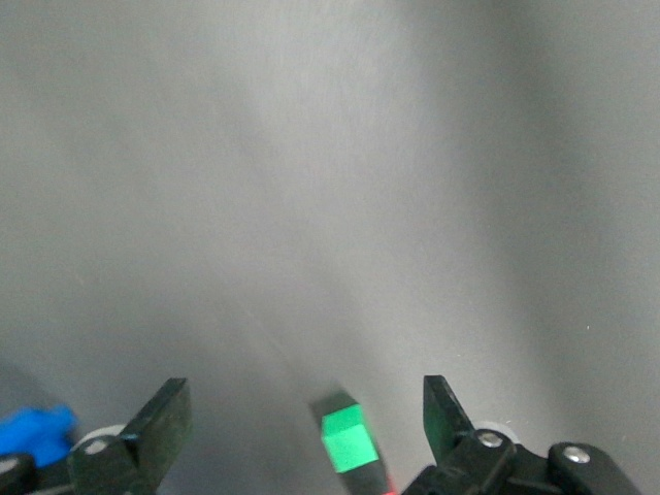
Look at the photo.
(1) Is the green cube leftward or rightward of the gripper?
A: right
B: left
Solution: A
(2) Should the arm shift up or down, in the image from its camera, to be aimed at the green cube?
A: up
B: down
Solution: B
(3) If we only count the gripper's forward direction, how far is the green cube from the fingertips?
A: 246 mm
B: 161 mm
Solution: B
